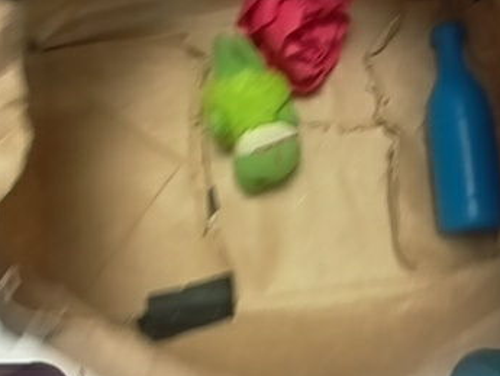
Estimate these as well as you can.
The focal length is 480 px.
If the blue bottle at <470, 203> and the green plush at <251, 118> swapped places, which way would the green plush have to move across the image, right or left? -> Right.
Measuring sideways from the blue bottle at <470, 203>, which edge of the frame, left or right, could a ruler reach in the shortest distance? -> Right.
